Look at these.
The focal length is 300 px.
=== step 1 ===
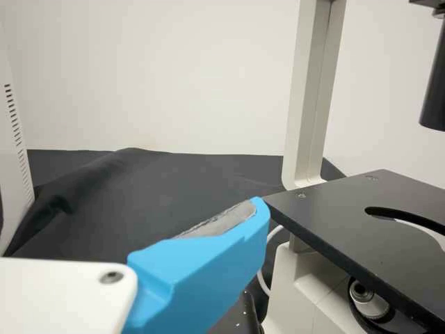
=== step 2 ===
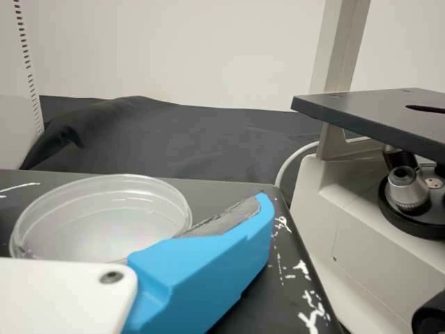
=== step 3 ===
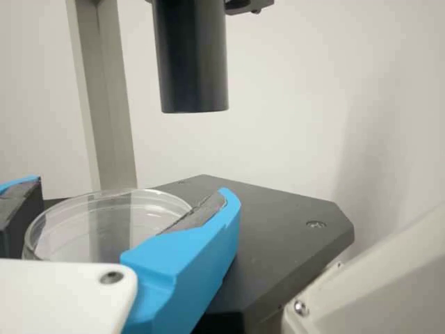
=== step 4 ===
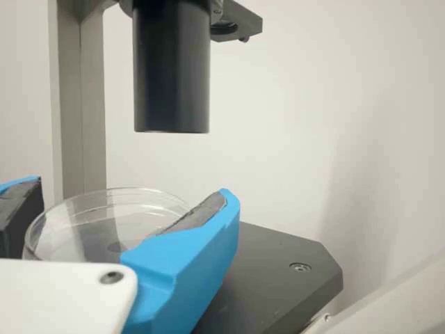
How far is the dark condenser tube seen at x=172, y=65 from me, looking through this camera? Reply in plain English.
From the lens, the dark condenser tube seen at x=172, y=65 is about 14.1 cm away.
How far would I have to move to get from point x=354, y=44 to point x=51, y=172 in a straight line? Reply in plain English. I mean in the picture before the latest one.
distance from point x=354, y=44 to point x=51, y=172 is roughly 102.1 cm
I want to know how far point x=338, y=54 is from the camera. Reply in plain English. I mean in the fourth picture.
The estimated depth of point x=338, y=54 from the camera is 40.2 cm.
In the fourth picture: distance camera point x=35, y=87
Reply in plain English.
Seen from the camera, point x=35, y=87 lies at a depth of 88.1 cm.
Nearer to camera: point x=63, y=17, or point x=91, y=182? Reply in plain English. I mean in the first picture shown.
Comparing point x=63, y=17 with point x=91, y=182, the nearer to the camera is point x=91, y=182.
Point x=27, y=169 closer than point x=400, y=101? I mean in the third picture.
no
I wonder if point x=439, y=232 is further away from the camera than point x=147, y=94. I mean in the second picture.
no
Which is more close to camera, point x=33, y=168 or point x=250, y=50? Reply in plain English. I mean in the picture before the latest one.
In the depth comparison of point x=33, y=168 and point x=250, y=50, the closer one is point x=250, y=50.
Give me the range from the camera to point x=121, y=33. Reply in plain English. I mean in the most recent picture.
The camera is separated from point x=121, y=33 by 58.8 cm.
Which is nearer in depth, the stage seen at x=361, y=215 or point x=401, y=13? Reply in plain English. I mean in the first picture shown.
Comparing the stage seen at x=361, y=215 and point x=401, y=13, the smaller distance from the camera belongs to the stage seen at x=361, y=215.
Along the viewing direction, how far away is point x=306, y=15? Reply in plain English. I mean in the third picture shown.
The estimated depth of point x=306, y=15 from the camera is 43.6 cm.
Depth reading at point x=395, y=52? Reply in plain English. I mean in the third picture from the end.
The z-distance from the camera to point x=395, y=52 is 97.7 cm.
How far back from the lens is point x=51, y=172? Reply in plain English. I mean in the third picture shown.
Measured from the camera, point x=51, y=172 is 106.2 cm away.
